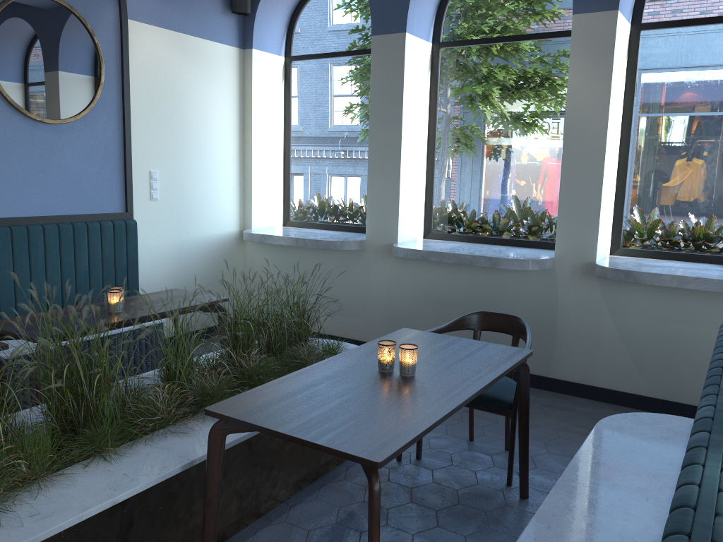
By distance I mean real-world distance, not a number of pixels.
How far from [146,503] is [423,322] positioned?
3231mm

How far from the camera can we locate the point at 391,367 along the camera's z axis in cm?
258

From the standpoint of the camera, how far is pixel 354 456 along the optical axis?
1815 mm

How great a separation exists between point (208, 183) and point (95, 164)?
1.16 meters

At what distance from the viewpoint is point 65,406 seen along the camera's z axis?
2.31 meters

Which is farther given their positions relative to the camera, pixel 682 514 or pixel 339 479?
pixel 339 479

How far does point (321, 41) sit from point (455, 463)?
4222 millimetres

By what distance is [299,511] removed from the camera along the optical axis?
292cm

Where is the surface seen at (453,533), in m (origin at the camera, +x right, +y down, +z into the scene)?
(0.41, 1.16, 2.77)

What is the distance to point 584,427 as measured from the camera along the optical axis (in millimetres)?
4001

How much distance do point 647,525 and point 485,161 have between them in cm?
366

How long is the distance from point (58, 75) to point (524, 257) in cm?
352

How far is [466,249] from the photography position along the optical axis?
4.89m

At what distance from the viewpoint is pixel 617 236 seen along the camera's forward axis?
4.75 meters

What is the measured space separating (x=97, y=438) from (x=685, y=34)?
4464mm

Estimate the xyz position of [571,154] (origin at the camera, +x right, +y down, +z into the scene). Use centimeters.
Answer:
(148, -82, 440)

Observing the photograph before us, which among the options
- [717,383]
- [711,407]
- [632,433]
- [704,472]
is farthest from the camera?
[632,433]

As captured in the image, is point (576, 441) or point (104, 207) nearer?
point (576, 441)

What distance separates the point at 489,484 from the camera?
3.22 m

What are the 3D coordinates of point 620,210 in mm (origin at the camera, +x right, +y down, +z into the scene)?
(1951, -455, 4721)

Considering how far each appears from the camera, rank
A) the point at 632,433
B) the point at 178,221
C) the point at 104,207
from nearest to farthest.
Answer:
1. the point at 632,433
2. the point at 104,207
3. the point at 178,221

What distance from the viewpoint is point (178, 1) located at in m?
5.18

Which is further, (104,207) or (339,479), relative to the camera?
(104,207)
